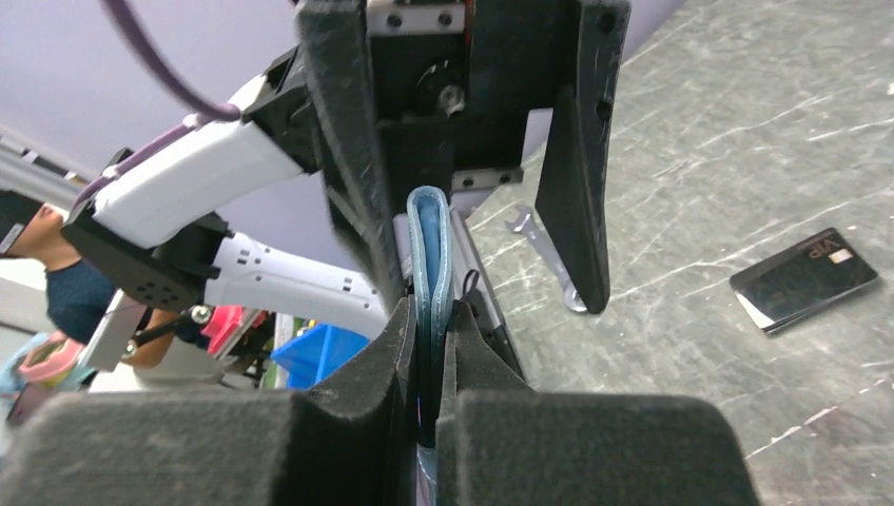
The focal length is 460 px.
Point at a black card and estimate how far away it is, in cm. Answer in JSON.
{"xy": [790, 285], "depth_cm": 36.7}
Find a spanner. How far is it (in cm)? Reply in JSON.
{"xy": [523, 226], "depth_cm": 65.5}
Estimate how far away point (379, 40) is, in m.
0.179
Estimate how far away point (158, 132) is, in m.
0.653
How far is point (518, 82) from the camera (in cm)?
19.4
